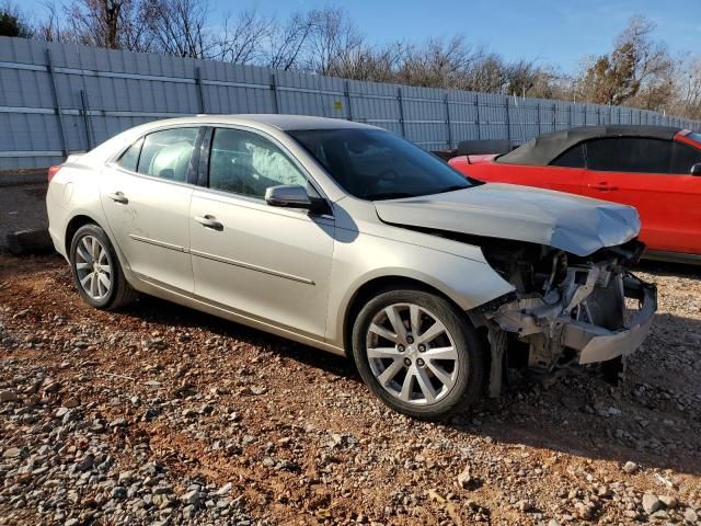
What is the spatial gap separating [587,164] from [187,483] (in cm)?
557

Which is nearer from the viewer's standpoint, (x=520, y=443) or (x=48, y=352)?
(x=520, y=443)

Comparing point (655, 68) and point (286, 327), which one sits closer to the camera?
point (286, 327)

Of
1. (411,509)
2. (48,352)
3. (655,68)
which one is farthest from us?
(655,68)

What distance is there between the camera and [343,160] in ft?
12.8

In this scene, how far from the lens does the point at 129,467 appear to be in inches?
112

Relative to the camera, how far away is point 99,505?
8.41ft

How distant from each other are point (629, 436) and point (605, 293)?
833 millimetres

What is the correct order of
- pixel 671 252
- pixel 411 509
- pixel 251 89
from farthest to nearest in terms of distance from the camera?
pixel 251 89 → pixel 671 252 → pixel 411 509

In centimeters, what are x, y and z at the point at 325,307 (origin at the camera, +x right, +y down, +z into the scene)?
(-14, 26, 353)

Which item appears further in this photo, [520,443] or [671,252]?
[671,252]

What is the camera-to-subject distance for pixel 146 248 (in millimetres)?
4426

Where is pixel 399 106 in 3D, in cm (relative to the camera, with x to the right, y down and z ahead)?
(161, -514, 1983)

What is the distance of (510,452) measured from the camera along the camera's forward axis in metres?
3.12

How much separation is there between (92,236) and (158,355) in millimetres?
1291

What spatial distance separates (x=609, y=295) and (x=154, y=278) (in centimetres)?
312

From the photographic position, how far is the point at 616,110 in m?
39.3

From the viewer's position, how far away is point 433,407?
324 cm

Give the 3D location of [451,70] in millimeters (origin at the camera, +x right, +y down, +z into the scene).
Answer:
(7143, -13553, 42438)

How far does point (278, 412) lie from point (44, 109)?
405 inches

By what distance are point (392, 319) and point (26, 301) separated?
3.50 m

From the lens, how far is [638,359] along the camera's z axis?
13.9 feet

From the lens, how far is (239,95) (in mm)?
14766
